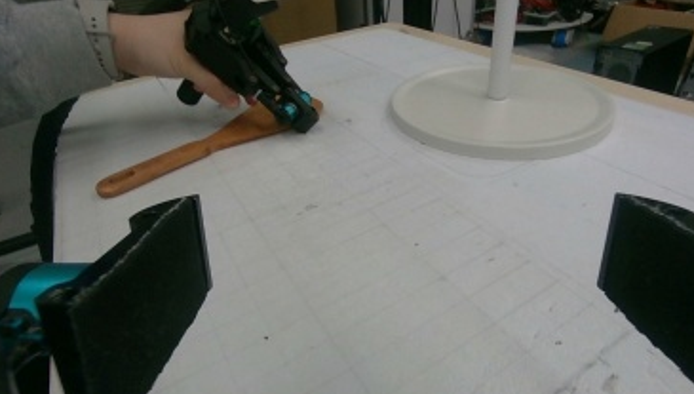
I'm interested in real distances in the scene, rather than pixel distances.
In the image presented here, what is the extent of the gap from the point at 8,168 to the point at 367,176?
2357 millimetres

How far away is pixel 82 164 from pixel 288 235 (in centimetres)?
24.2

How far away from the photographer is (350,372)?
187 mm

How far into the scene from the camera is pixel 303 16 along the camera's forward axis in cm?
191.3

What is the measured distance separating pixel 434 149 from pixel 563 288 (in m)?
0.167

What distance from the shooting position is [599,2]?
9.180 feet

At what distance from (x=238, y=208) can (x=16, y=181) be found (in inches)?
84.11

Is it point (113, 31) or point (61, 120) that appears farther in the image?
point (61, 120)

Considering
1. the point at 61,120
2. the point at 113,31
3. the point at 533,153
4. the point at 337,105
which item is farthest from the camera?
the point at 61,120

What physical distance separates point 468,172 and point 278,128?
0.186 metres

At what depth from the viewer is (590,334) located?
0.624 feet

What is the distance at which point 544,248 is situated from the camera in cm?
24.0

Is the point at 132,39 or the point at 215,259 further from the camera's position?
the point at 132,39

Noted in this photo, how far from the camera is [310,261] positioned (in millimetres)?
249

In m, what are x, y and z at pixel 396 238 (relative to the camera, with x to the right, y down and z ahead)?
(0.031, 0.026, 0.259)

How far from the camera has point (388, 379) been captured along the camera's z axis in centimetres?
18.2

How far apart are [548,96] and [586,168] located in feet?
0.386

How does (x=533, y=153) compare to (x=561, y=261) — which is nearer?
(x=561, y=261)

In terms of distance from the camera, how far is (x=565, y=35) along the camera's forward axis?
2.660 m

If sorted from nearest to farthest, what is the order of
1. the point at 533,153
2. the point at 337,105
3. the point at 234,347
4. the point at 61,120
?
the point at 234,347, the point at 533,153, the point at 337,105, the point at 61,120

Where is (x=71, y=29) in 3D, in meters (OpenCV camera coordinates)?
(-0.226, -0.137, 0.342)

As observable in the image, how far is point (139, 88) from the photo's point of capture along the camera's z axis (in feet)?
1.840

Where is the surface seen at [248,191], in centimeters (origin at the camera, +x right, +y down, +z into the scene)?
(-7.6, -0.4, 32.1)
